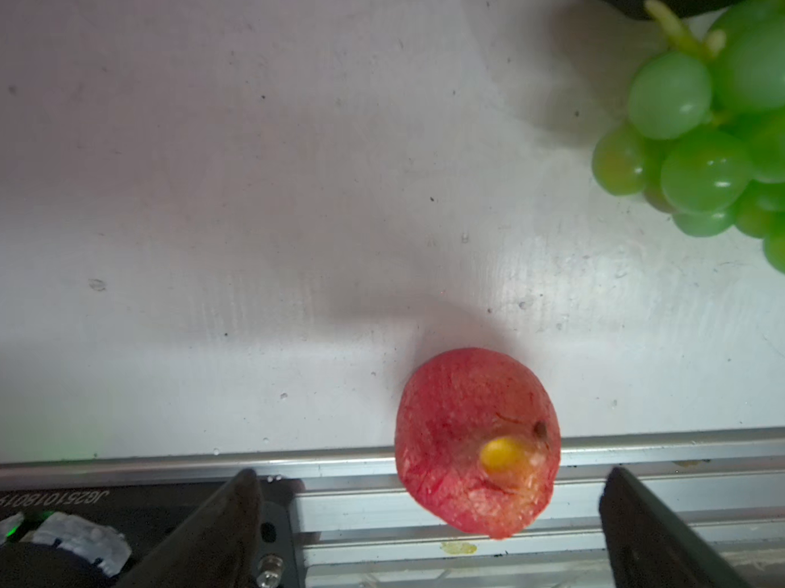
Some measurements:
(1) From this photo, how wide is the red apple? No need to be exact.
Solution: For the red apple, the width is 5 centimeters.
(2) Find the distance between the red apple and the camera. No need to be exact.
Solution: The red apple lies at roughly 12 centimeters from the camera.
